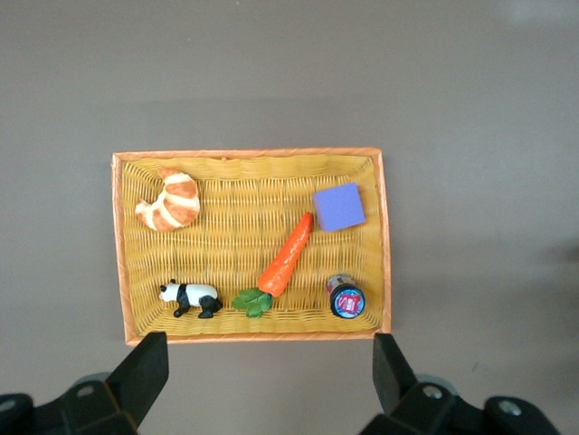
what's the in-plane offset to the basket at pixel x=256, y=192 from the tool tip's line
left by 49 mm, then up by 73 mm

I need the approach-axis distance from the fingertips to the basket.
414 mm

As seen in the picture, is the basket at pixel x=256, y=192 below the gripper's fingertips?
no

